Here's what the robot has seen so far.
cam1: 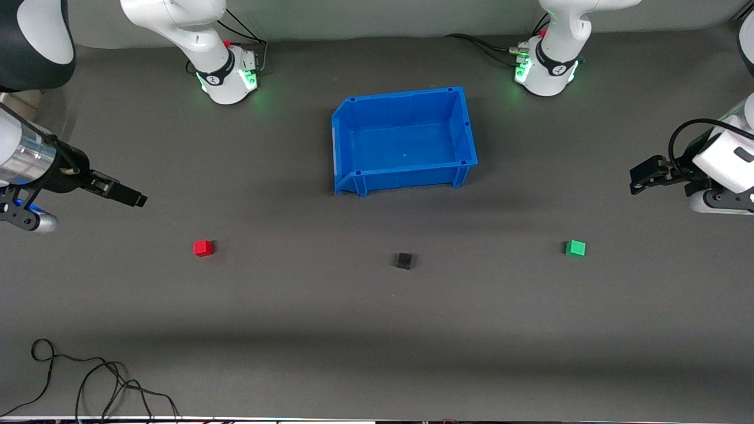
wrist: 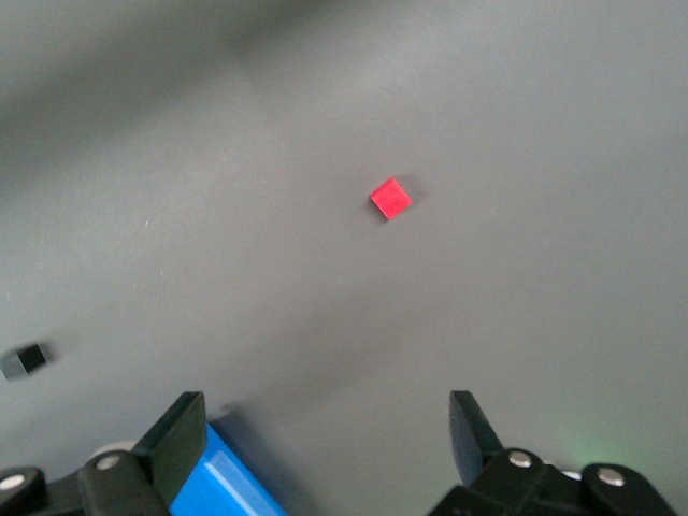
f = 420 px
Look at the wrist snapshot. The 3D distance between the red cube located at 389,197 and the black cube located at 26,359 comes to 570 mm.
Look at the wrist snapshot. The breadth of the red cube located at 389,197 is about 40 mm.
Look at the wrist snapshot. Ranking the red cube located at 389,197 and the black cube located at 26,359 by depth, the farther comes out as the black cube.
